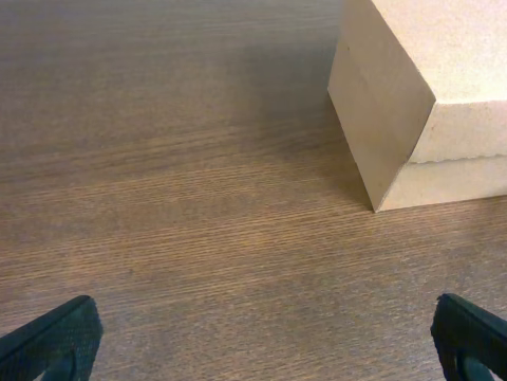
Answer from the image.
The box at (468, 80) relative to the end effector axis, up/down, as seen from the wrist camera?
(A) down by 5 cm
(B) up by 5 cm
(B)
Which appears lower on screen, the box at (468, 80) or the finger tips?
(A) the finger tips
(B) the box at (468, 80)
(A)
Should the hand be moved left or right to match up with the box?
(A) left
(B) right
(B)
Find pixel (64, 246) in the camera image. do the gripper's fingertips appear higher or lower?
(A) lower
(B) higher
(A)
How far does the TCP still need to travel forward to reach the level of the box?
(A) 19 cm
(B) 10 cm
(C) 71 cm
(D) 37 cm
(B)
